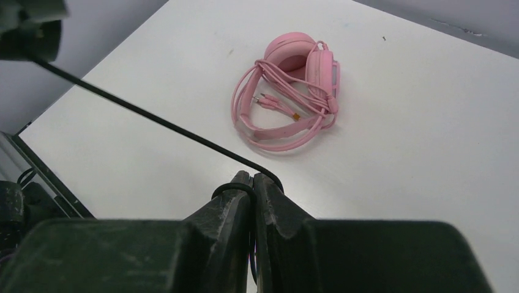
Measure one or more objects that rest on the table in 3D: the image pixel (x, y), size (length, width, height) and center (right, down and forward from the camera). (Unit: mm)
1. pink headphones: [303, 69]; [240, 195, 102]; [38, -117, 475] mm

